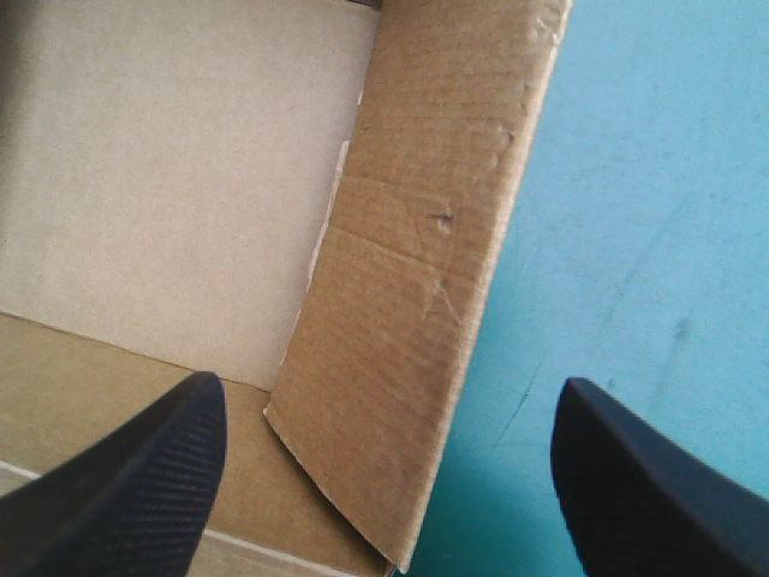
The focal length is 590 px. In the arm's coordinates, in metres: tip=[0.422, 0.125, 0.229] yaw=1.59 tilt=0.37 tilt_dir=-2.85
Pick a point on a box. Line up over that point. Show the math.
Box: pixel (174, 132)
Where the gripper would land: (402, 379)
Error right in the image ≈ -0.110 m
Error up in the image ≈ 0.086 m
Image right, in the arm's axes = (cos(yaw), sin(yaw)) = (cos(1.59), sin(1.59)) = (-0.019, 1.000)
Image up, in the arm's axes = (-sin(yaw), cos(yaw)) = (-1.000, -0.019)
Move = error right * image right + error up * image up = -0.110 * (-0.019, 1.000) + 0.086 * (-1.000, -0.019) = (-0.084, -0.112) m
New position = tip + move = (0.422, 0.125) + (-0.084, -0.112) = (0.338, 0.013) m
Distance to move = sqrt((-0.084)^2 + (-0.112)^2) = 0.140 m
Already lined up (within 0.02 m)? 0.140 >= 0.02, so no
